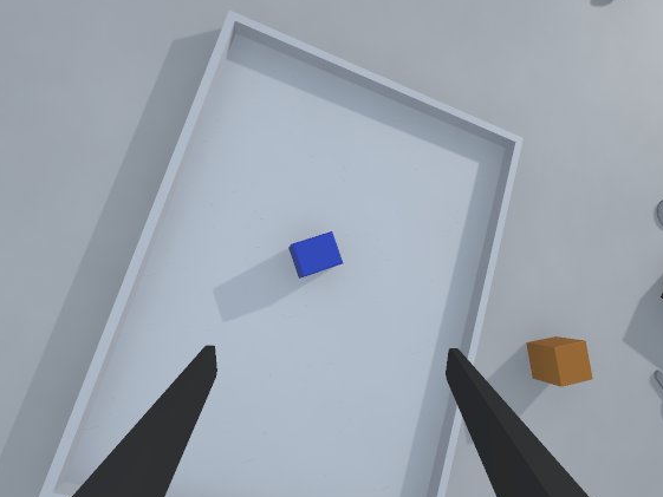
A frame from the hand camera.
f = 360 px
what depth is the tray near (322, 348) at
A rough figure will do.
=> Along the camera's viewing axis, the tray near (322, 348) is 228 mm out.
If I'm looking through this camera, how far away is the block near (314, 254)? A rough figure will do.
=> The scene depth at the block near (314, 254) is 215 mm.
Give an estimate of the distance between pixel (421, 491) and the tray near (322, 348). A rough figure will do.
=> Pixel (421, 491) and the tray near (322, 348) are 113 mm apart.
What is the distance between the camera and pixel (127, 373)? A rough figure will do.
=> The estimated depth of pixel (127, 373) from the camera is 203 mm.
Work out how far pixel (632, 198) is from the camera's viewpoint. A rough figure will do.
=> Seen from the camera, pixel (632, 198) lies at a depth of 301 mm.
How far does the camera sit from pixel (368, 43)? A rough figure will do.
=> The depth of pixel (368, 43) is 266 mm.
